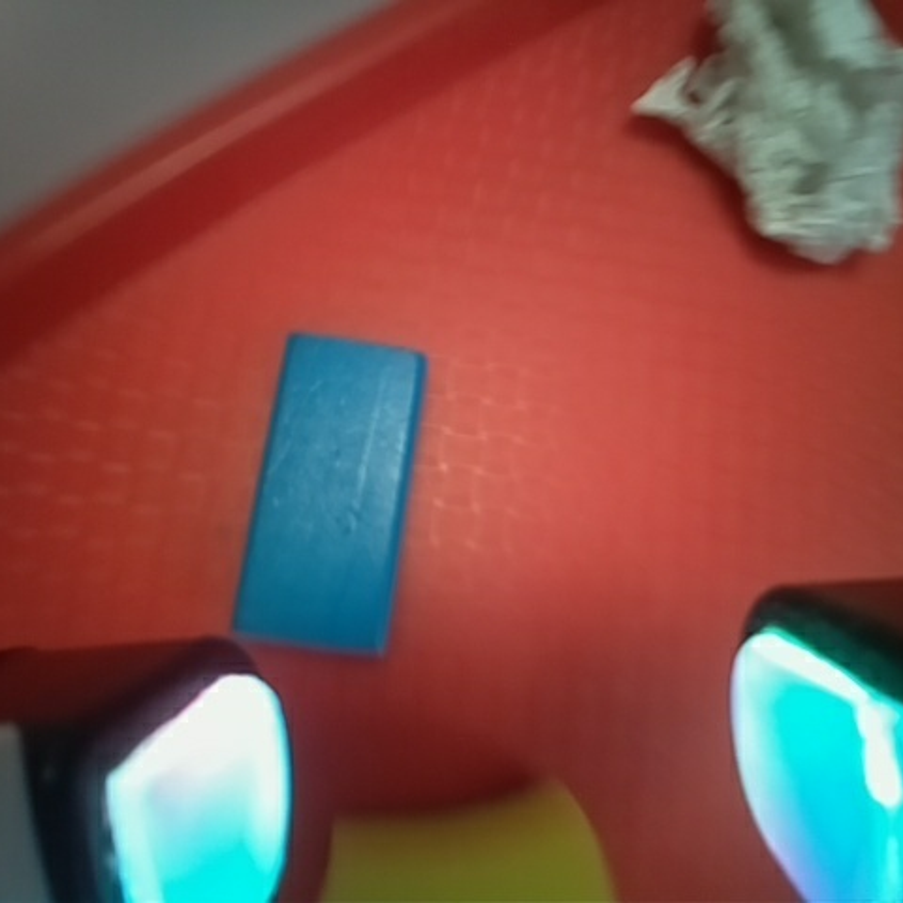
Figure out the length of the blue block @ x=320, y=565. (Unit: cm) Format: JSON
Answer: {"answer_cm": 6.3}
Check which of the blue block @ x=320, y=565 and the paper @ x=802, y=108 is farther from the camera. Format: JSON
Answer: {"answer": "paper"}
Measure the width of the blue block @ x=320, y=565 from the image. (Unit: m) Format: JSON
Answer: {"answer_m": 0.030}
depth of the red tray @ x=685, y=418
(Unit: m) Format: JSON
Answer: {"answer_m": 0.156}
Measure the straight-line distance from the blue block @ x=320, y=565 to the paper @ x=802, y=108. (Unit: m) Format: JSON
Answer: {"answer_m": 0.157}
